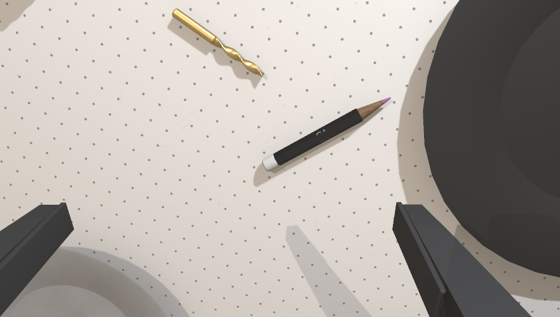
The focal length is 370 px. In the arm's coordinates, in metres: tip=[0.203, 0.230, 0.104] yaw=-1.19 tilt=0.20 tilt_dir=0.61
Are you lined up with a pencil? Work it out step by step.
Pencil: pixel (320, 135)
Where the gripper would land: (269, 132)
Gap right in the image ≈ 0.035 m
Gap up in the image ≈ 0.000 m
Image right, in the arm's axes = (cos(yaw), sin(yaw)) = (cos(-1.19), sin(-1.19)) = (0.372, -0.928)
Image up, in the arm's axes = (-sin(yaw), cos(yaw)) = (0.928, 0.372)
Move = gap right · image right + gap up · image up = 0.035 · (0.372, -0.928) + 0.000 · (0.928, 0.372) = (0.013, -0.032) m
Target = tip + move = (0.203, 0.230) + (0.013, -0.032) = (0.216, 0.198) m
Distance to move = √(0.013² + (-0.032)²) = 0.035 m
Lined up (within 0.02 m)? 0.035 ≥ 0.02, so no
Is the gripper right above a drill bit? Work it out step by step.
Drill bit: pixel (214, 40)
Where the gripper would land: (269, 132)
Gap right in the image ≈ -0.034 m
Gap up in the image ≈ 0.061 m
Image right, in the arm's axes = (cos(yaw), sin(yaw)) = (cos(-1.19), sin(-1.19)) = (0.372, -0.928)
Image up, in the arm's axes = (-sin(yaw), cos(yaw)) = (0.928, 0.372)
Move = gap right · image right + gap up · image up = -0.034 · (0.372, -0.928) + 0.061 · (0.928, 0.372) = (0.044, 0.054) m
Target = tip + move = (0.203, 0.230) + (0.044, 0.054) = (0.247, 0.284) m
Distance to move = √(0.044² + 0.054²) = 0.070 m
Lined up (within 0.02 m)? 0.070 ≥ 0.02, so no
